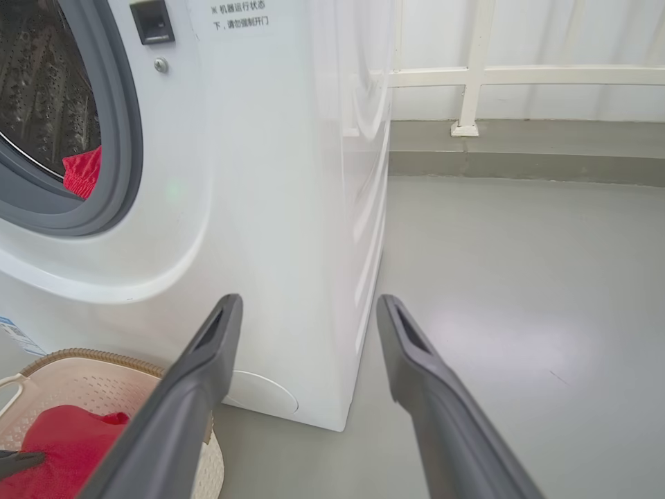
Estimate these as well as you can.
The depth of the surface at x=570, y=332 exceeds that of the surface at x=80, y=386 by 13 cm.
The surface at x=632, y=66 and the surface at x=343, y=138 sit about 96 cm from each other.
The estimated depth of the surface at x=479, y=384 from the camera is 49 cm.
